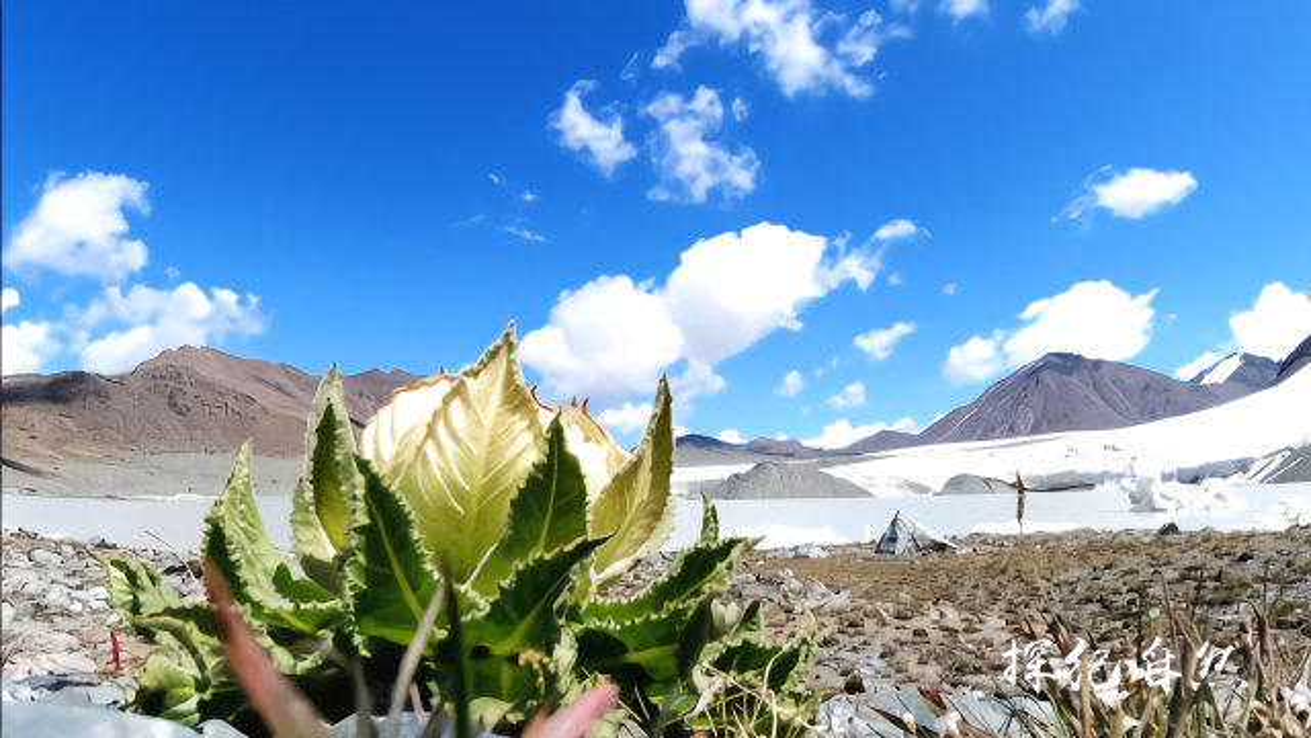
Question: Determine the distance from the green leaf at pixel (470, 460) to the surface at (287, 566). (Unit: meters) Leave out the unit.
Answer: 0.09

Question: Please tell me the depth of the surface at (484, 419) as seen from the camera. (Unit: meters) Leave out the unit.
Answer: 0.38

Question: What's the z-distance of the green leaf at pixel (470, 460) from the camera (meters)? Leave out the unit.
Answer: 0.38

Question: How far away from the viewer does the surface at (287, 566) sit (meters)? Leave out the unit.
Answer: 0.39

Question: How far does the camera sit from the surface at (320, 521) (meters)? Leave out the unit.
Answer: 0.39

Question: What distance is the surface at (482, 511) from the camera at (meters)? Leave out the unit.
Answer: 0.38

